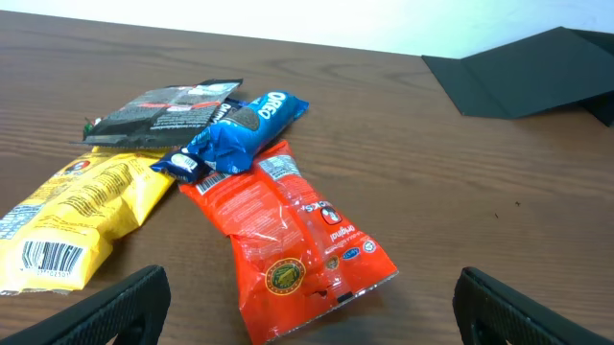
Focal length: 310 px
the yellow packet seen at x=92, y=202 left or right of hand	left
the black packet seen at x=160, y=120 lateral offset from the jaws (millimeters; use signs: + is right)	-139
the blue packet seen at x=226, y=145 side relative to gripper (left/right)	left
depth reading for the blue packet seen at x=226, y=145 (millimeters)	252
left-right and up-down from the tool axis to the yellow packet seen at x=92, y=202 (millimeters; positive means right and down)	-152, 42
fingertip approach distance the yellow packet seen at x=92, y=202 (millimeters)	115
